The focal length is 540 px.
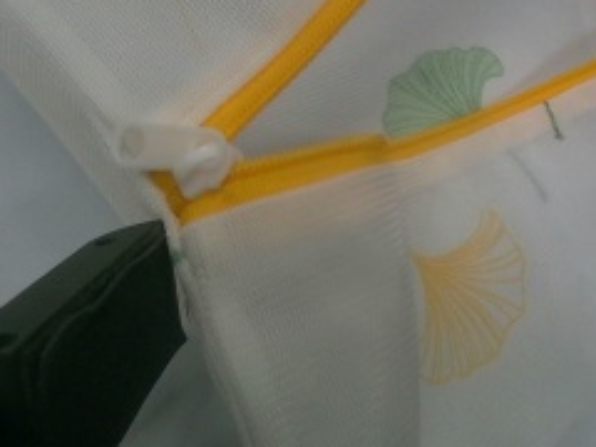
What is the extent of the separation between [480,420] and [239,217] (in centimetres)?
8.7

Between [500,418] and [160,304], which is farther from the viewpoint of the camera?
[500,418]

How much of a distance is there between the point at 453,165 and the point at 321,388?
0.081 m

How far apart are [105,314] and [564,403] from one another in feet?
0.425

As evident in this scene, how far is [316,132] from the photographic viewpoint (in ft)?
0.473

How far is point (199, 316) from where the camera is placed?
0.325 feet

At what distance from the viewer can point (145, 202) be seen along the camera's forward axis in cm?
10.5

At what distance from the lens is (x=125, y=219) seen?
118mm

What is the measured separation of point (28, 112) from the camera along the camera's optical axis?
12.7 centimetres

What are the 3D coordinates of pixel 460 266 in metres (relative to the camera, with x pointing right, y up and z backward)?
(0.046, -0.012, -0.148)

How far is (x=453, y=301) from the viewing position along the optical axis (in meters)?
0.144

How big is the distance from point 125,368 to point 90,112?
57 millimetres

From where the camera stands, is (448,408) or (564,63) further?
(564,63)

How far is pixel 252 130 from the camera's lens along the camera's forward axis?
0.468 feet

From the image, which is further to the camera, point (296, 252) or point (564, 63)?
point (564, 63)

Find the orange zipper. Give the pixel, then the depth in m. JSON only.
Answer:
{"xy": [343, 157], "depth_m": 0.130}

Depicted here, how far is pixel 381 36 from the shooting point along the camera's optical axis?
6.34 inches

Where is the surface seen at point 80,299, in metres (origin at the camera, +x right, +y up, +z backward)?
(-0.026, -0.009, -0.070)
